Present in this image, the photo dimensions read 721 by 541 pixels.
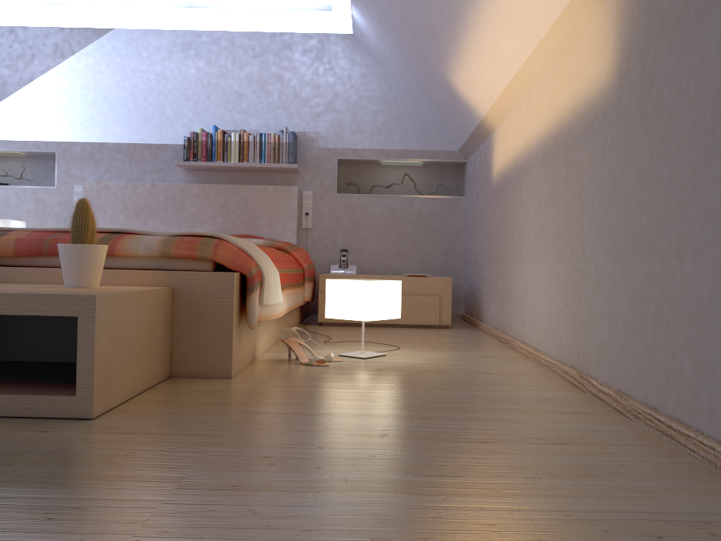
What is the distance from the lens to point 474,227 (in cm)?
485

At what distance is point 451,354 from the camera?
3.10 metres

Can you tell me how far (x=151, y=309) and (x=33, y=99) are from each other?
4.06 metres

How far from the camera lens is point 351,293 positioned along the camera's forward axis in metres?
2.86

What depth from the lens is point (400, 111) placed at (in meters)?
5.33

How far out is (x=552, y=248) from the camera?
2.73 meters

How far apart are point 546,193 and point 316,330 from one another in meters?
1.75

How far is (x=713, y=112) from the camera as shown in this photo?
1.44 meters

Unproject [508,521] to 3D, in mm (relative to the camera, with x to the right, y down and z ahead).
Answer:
(230, 390, 1061)

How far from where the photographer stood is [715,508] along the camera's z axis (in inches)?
44.8

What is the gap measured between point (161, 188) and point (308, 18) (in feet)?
5.73

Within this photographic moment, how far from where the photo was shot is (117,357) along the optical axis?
183 cm

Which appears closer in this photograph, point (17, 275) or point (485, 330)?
point (17, 275)

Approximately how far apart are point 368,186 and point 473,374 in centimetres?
331

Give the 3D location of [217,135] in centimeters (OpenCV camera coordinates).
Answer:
(-108, -102, 515)

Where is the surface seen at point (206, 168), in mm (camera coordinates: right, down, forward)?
(-1185, -788, 5264)

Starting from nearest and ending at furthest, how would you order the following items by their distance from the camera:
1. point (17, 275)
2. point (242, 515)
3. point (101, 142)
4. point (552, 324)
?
point (242, 515)
point (17, 275)
point (552, 324)
point (101, 142)

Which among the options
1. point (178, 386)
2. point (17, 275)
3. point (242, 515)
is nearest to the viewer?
point (242, 515)

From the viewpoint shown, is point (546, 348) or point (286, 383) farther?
point (546, 348)

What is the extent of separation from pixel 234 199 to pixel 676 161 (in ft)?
13.2

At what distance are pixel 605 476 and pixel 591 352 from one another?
0.97m

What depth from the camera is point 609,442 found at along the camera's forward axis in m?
1.56

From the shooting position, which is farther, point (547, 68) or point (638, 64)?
point (547, 68)
